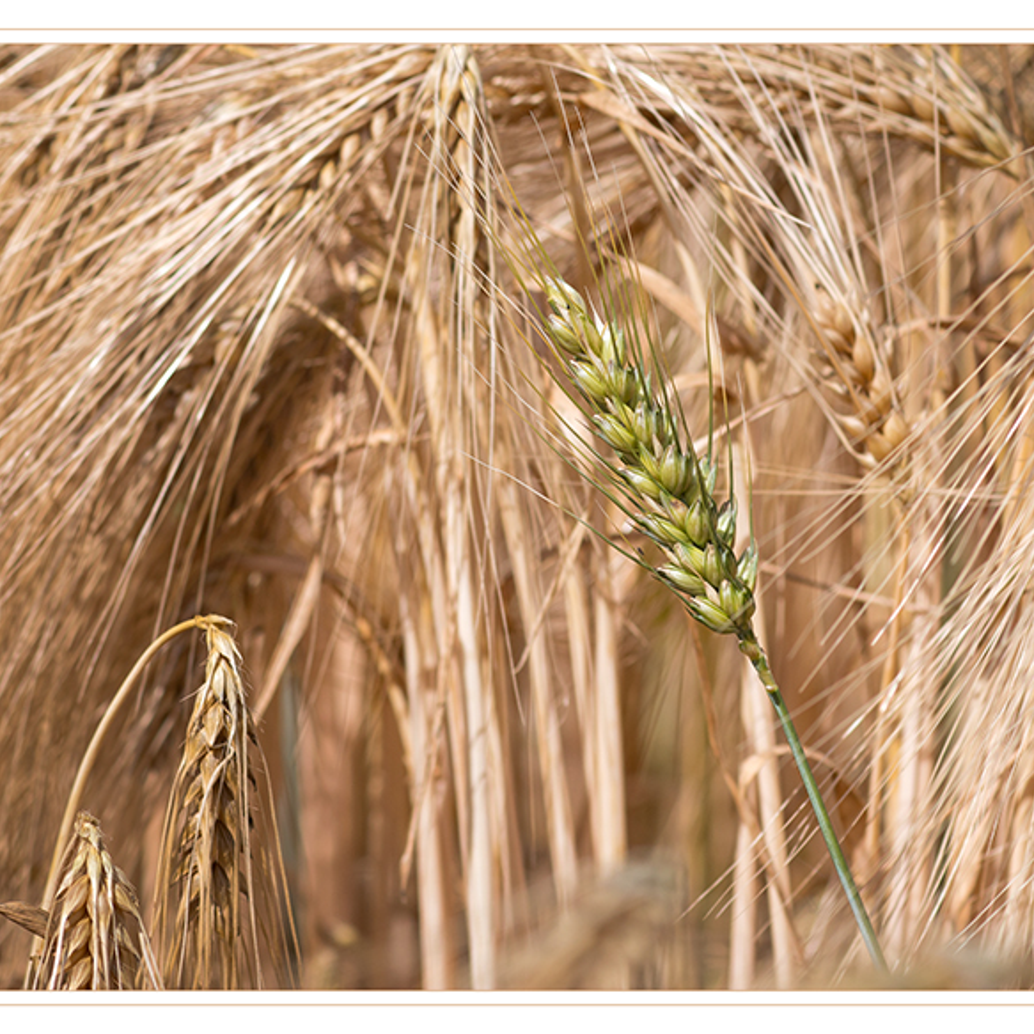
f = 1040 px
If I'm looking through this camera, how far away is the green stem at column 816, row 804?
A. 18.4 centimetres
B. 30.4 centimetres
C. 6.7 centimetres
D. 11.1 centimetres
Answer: A. 18.4 centimetres
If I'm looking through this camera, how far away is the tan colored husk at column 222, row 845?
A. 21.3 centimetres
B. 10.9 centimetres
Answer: A. 21.3 centimetres
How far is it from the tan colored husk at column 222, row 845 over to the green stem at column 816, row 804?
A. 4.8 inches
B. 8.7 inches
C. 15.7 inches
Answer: A. 4.8 inches
